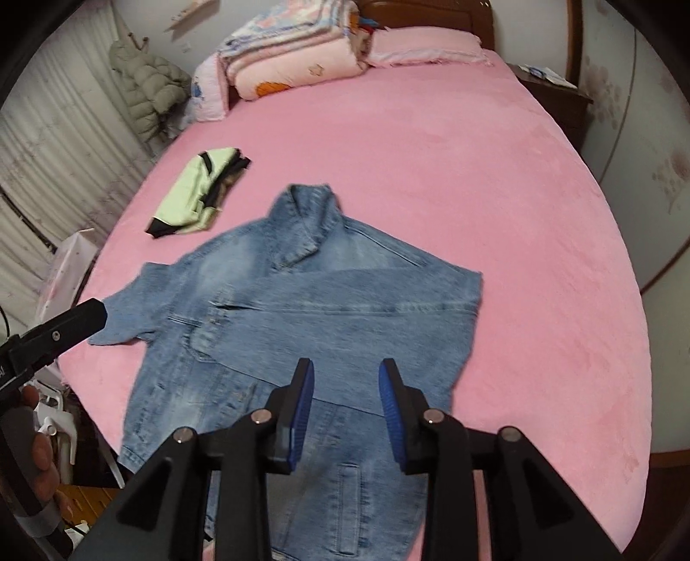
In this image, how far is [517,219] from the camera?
15.39 inches

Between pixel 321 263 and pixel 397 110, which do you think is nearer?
pixel 321 263

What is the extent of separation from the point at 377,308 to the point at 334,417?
162 mm

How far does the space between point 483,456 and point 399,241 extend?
1.274 ft

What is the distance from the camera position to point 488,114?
569mm

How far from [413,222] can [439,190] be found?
103 mm

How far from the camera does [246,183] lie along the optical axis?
2.058ft

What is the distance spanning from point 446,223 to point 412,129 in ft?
1.184

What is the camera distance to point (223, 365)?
387 mm

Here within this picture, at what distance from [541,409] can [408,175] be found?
484 mm

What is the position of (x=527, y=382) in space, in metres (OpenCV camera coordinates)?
(0.235, 0.111, 0.273)

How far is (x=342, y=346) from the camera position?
0.358 m

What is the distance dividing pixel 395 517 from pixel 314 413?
0.575 ft

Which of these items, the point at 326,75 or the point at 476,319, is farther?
the point at 326,75

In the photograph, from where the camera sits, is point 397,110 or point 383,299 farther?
point 397,110

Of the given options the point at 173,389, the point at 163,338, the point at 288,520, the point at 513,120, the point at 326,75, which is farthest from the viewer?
the point at 326,75

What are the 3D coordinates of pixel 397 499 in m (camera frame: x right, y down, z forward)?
(0.060, 0.238, 0.242)

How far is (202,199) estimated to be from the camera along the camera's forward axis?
1.885 ft

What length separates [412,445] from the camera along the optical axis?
0.236ft

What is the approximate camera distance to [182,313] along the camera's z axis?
1.496ft

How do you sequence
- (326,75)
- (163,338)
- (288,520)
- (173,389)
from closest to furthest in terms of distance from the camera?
1. (288,520)
2. (173,389)
3. (163,338)
4. (326,75)

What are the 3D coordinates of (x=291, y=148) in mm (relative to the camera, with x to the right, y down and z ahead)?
(-160, -430, 662)

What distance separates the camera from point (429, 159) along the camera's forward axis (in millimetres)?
512
